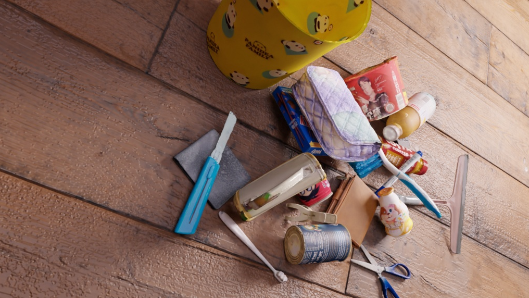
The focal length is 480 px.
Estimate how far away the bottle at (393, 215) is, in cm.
104.6
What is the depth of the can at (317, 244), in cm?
91.5
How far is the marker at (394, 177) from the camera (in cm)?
107.7
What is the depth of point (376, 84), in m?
1.02
